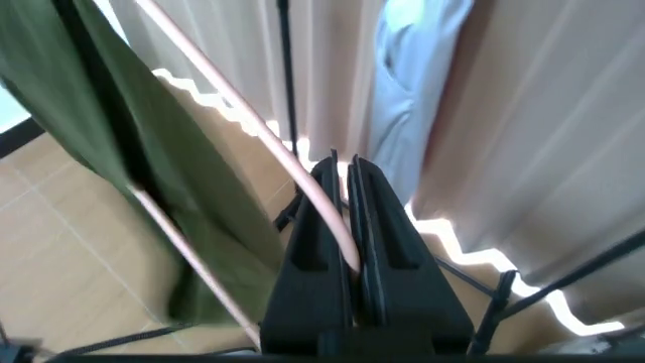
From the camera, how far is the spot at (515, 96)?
Around 67.6 cm.
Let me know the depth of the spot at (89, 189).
The depth is 127.8 cm.
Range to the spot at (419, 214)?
That's 118.3 cm.
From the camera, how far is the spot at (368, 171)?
Depth: 12.3 cm.
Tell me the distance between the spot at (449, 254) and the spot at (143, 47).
Best guess: 146.3 cm.
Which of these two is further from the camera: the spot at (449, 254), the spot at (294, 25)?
The more distant is the spot at (449, 254).
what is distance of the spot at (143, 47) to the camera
138.2 cm.
